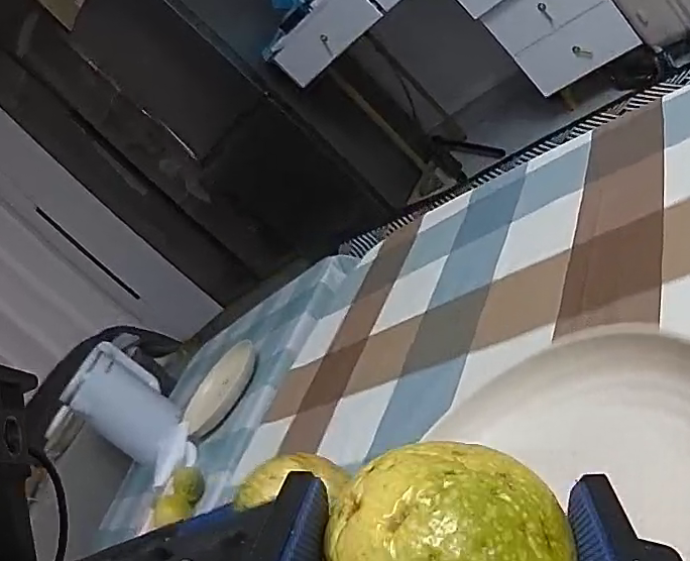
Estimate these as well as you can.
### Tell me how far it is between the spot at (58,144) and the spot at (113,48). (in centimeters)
85.8

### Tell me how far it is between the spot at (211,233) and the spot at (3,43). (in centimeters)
141.7

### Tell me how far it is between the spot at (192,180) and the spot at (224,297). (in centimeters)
76.8

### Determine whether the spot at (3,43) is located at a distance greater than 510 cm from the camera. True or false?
False

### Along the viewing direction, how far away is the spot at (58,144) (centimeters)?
281.3

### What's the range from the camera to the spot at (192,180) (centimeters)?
262.8

